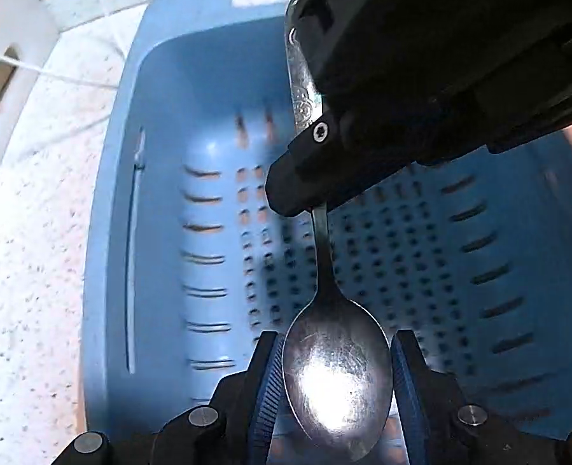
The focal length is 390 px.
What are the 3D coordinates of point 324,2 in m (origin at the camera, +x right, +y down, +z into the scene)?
(0.005, -0.038, 0.056)

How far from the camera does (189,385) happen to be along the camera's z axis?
0.514 ft

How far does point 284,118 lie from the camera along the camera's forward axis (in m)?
0.227

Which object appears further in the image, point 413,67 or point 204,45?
point 204,45

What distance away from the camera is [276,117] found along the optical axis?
8.94 inches

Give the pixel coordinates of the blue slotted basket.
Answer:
(567, 313)

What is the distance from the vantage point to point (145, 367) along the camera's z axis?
127 mm

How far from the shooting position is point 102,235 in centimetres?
12.7

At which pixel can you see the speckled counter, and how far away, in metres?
(7,295), 0.211 metres

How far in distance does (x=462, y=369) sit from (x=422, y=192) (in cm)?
9.5

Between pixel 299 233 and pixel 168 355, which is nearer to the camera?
pixel 168 355

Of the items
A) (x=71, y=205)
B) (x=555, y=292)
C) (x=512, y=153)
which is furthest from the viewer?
(x=71, y=205)

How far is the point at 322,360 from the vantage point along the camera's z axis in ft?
0.375

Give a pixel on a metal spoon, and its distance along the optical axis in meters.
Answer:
(334,378), 0.111 meters

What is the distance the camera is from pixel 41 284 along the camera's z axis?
0.693 ft

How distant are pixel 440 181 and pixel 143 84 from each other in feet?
0.532

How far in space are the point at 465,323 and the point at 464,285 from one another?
0.019 m

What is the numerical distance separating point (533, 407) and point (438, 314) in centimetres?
6.6

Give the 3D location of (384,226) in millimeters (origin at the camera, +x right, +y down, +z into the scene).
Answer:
(50, -3, 195)

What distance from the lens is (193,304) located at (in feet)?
0.591
